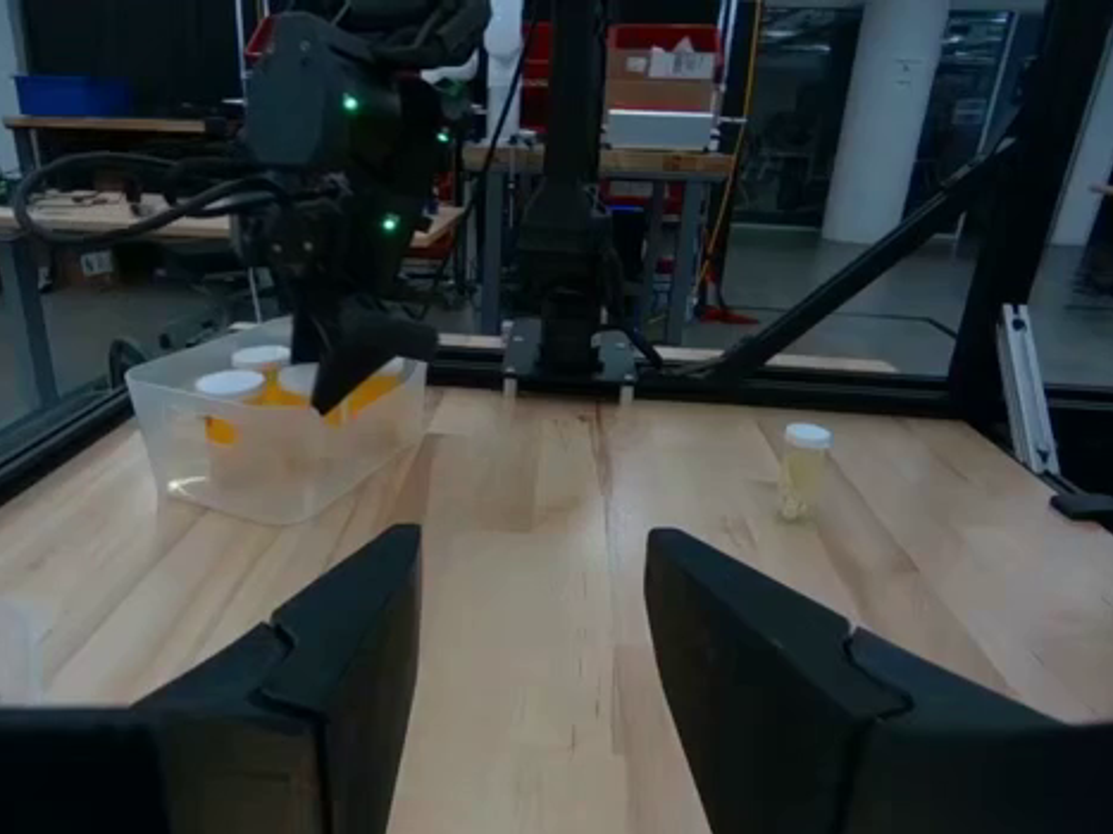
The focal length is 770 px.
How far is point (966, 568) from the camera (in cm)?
46.2
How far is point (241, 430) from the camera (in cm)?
46.7
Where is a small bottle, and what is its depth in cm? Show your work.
Position in the image: (809, 439)
Edges: (795, 521), (810, 424)
Size in the image = sqrt((810 - 795)^2 + (521 - 424)^2) = 98 px
Actual size ≈ 6.7 cm
Distance = focal length * actual size / size in the image = 770 * 6.7 / 98 = 52.6 cm
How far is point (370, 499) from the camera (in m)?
0.521
